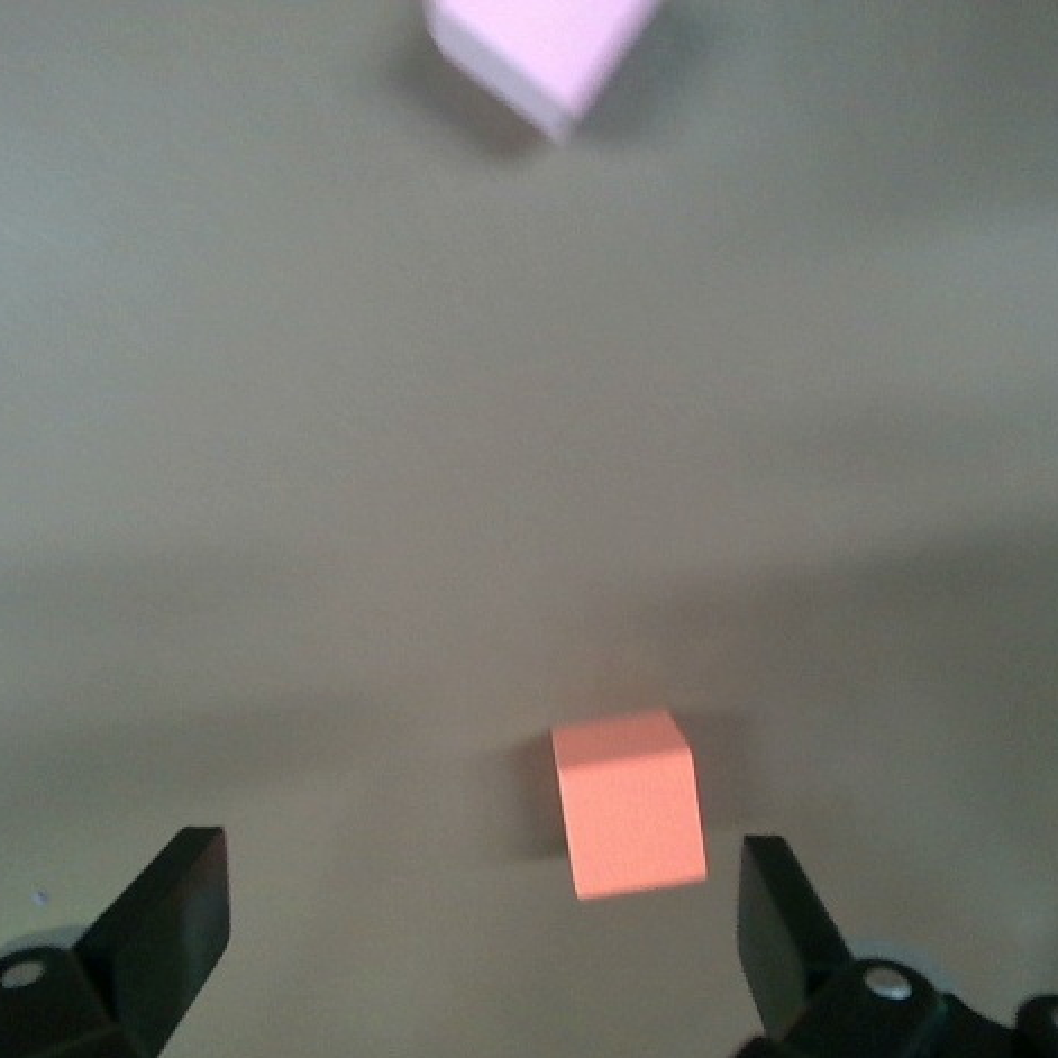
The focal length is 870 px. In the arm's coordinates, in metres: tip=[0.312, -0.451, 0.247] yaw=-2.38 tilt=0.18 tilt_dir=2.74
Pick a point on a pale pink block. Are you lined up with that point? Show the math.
Pale pink block: pixel (625, 769)
Spot straight below the gripper: (477, 549)
Error right in the image ≈ 0.060 m
Error up in the image ≈ -0.088 m
Image right, in the arm's axes = (cos(yaw), sin(yaw)) = (cos(-2.38), sin(-2.38)) = (-0.724, -0.690)
Image up, in the arm's axes = (-sin(yaw), cos(yaw)) = (0.690, -0.724)
Move = error right · image right + error up · image up = 0.060 · (-0.724, -0.690) + (-0.088) · (0.690, -0.724) = (-0.104, 0.022) m
Target = tip + move = (0.312, -0.451) + (-0.104, 0.022) = (0.208, -0.429) m
Length of the move = √((-0.104)² + 0.022²) = 0.106 m
Lined up (within 0.02 m)? 0.106 ≥ 0.02, so no
